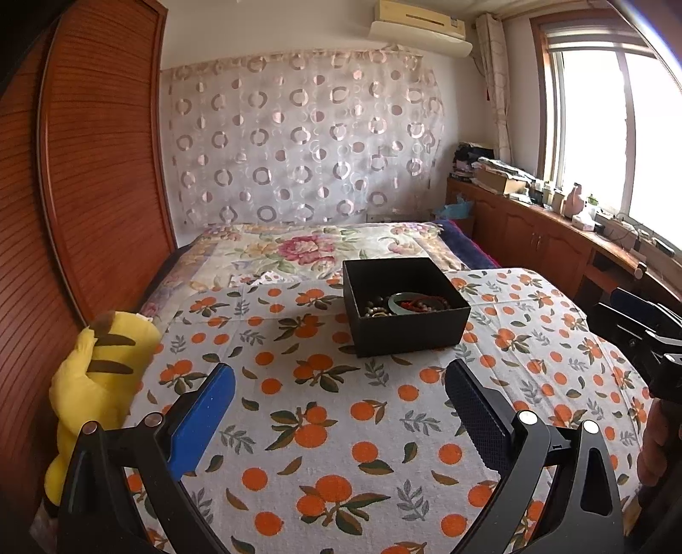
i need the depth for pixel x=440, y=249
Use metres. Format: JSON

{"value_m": 1.223}

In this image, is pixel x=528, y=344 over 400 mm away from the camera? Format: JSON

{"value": false}

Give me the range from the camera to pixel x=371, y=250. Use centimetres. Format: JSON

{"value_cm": 117.5}

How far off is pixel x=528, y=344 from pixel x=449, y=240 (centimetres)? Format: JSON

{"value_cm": 113.3}

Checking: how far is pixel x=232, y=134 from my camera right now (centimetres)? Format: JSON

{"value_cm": 166.0}

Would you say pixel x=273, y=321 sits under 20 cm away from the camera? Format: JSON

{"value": false}

